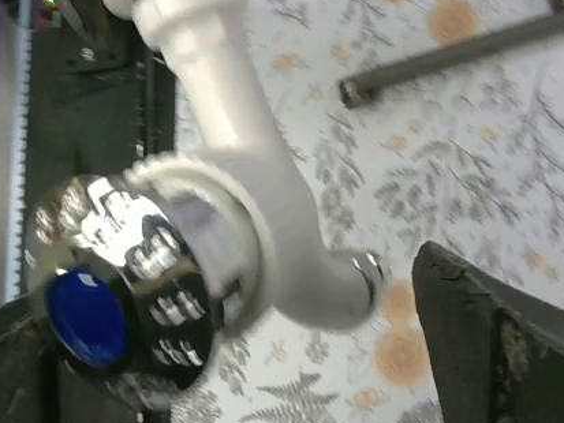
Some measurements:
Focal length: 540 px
<question>20 centimetres — is the spot at pixel column 88, row 89 closer than that to the camera? Return a boolean.</question>
<answer>False</answer>
<question>distance camera the spot at pixel column 327, row 386
Spell it out.</question>
<answer>Forty centimetres</answer>
<question>From where this photo was taken, how far away is the spot at pixel column 295, row 399? Spell it out.</question>
<answer>Forty centimetres</answer>
<question>Distance from the spot at pixel column 79, row 55 to the spot at pixel column 327, row 386? Spell it out.</question>
<answer>Thirty-five centimetres</answer>
